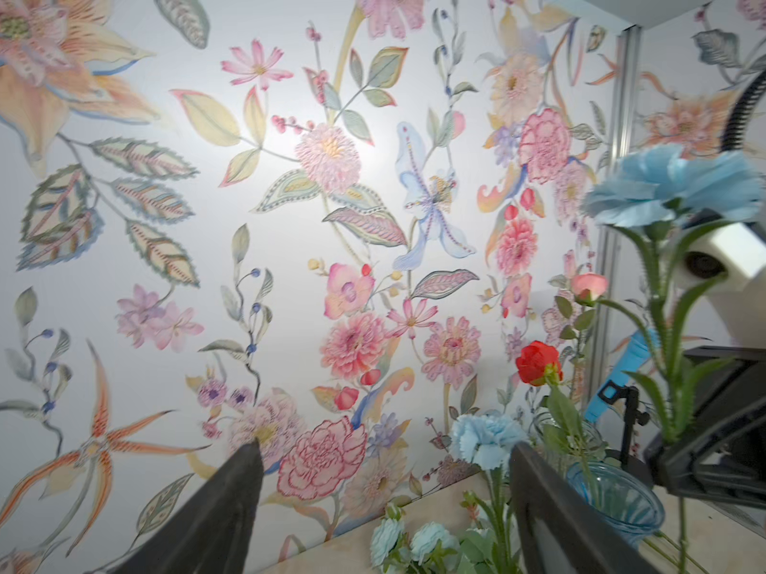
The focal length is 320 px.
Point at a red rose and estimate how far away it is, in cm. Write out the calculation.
Position in the image: (539, 361)
Edges: (518, 368), (558, 357)
Size in pixels = √((558 − 518)² + (368 − 357)²) = 41 px
Real size ≈ 6.8 cm
Distance from the camera = focal length × real size ÷ size in pixels = 320 × 6.8 ÷ 41 = 53.1 cm
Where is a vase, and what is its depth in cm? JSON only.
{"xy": [622, 499], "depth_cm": 40.7}
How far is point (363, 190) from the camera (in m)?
0.522
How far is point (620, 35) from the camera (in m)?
0.762
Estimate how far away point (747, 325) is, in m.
0.181
